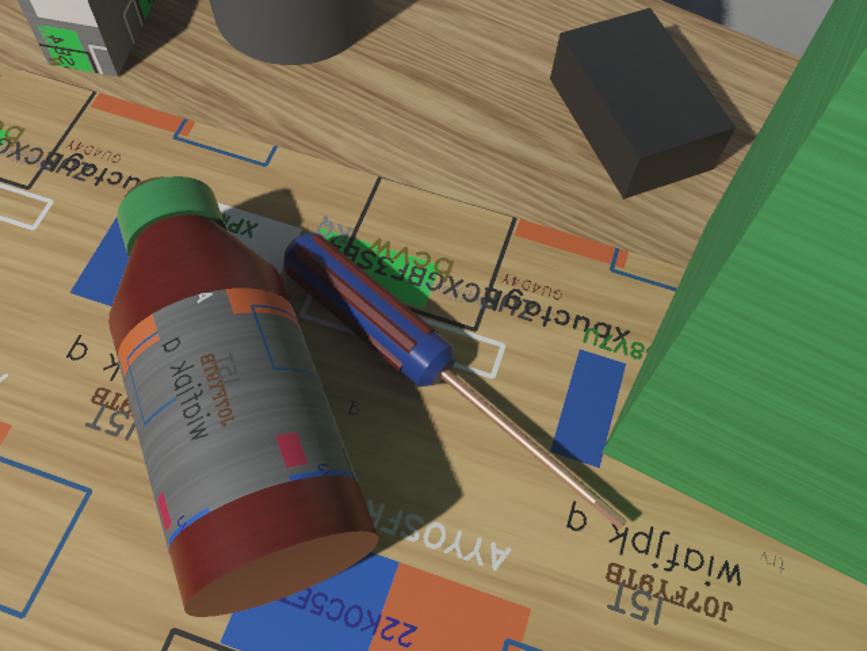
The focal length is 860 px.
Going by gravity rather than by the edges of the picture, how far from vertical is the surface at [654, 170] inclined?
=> approx. 0 deg
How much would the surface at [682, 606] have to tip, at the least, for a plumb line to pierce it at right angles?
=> approx. 0 deg
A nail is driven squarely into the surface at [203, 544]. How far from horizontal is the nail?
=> approx. 55 deg
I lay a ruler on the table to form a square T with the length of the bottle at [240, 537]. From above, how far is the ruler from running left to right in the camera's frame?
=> approx. 26 deg
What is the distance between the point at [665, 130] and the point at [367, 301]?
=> approx. 12cm
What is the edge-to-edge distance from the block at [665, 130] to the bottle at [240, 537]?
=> approx. 13cm
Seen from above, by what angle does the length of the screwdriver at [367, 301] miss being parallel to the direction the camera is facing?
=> approx. 52 deg
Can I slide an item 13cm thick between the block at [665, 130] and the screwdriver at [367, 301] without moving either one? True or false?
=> false
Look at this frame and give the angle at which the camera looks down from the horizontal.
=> approx. 63 deg
